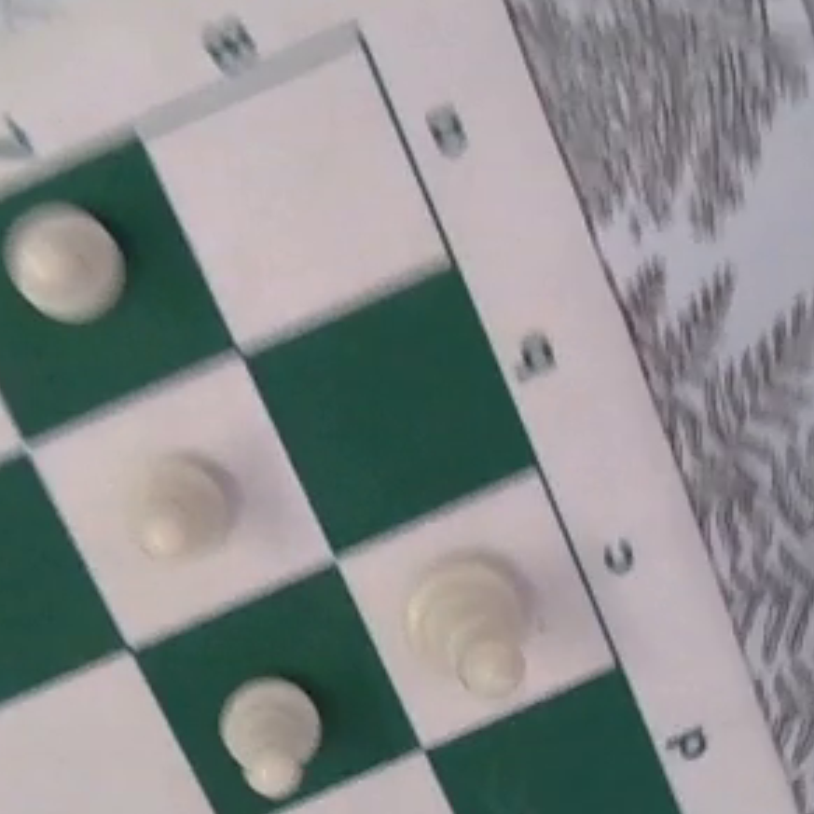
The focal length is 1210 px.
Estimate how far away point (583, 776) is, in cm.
21.0
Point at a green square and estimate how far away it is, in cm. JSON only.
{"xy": [107, 356], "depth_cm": 18.8}
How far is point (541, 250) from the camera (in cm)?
19.1
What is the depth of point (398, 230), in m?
0.189
